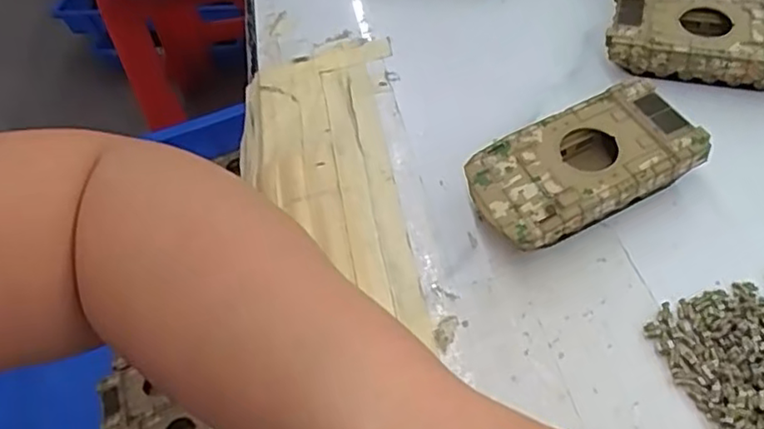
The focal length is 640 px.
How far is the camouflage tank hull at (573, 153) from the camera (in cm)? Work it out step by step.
Edge pixels: (481, 218), (683, 116)
Actual size ≈ 9.9 cm
Size in pixels = √((683 − 481)² + (218 − 116)²) = 226 px
Distance from the camera = focal length × actual size / size in pixels = 640 × 9.9 / 226 = 28.0 cm
